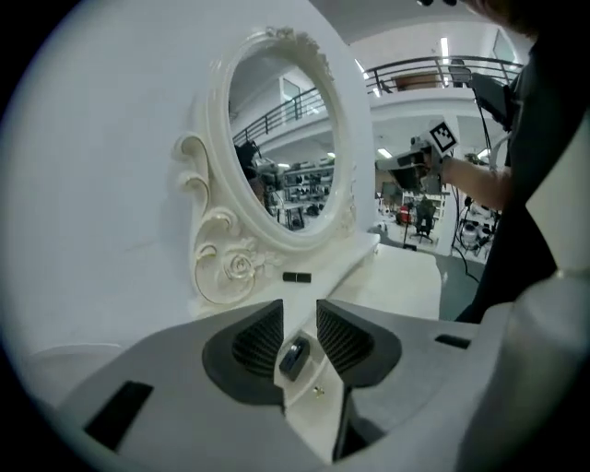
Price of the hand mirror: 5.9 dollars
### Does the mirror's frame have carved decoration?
Yes, it does

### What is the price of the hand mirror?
5.9 dollars

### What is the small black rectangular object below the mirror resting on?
It is on the white tabletop of the vanity.

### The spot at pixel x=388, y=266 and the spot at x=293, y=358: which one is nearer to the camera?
the spot at x=293, y=358

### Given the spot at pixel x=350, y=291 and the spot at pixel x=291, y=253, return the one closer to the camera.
the spot at pixel x=291, y=253

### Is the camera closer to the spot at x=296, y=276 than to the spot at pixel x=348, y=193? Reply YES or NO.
YES

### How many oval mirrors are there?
One

